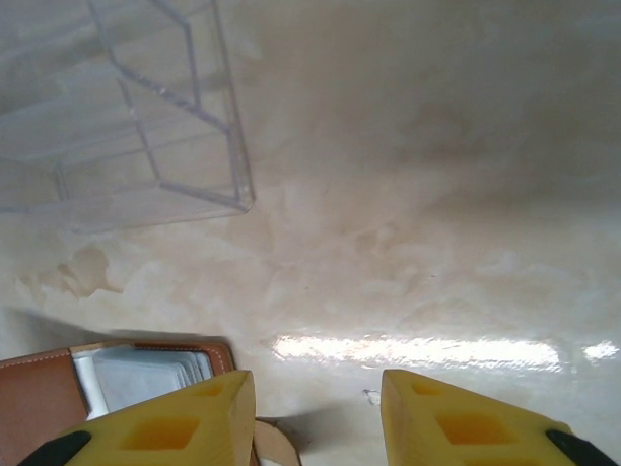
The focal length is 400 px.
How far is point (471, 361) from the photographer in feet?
0.47

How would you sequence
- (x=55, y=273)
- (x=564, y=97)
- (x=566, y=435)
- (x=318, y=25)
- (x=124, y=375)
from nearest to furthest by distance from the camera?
(x=566, y=435), (x=564, y=97), (x=318, y=25), (x=124, y=375), (x=55, y=273)

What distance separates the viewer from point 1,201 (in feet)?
0.73

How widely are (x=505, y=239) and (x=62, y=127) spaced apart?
0.20m

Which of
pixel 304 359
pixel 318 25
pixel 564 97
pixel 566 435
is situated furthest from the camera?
pixel 304 359

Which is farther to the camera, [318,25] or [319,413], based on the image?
[319,413]

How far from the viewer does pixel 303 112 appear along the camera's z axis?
0.476ft

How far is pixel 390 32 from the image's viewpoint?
5.03 inches

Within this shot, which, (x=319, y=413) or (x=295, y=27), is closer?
(x=295, y=27)

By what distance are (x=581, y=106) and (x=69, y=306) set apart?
25.2 centimetres

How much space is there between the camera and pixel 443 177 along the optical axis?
13.2cm

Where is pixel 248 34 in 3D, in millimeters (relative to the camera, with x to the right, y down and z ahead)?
(-23, -72, 145)

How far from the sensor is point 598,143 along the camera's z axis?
11.4 cm

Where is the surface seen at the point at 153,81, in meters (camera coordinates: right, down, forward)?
(-0.065, -0.062, 0.165)

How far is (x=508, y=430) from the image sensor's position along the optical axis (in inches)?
2.47

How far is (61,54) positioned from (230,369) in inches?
6.35

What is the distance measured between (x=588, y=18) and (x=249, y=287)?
5.79 inches

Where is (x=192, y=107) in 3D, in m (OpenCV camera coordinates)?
(-0.047, -0.050, 0.161)

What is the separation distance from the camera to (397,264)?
0.15 m

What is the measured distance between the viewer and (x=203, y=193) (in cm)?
17.0

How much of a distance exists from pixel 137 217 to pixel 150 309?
4.7cm

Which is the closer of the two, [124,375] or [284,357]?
[284,357]

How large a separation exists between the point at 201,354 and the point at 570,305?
0.496 feet
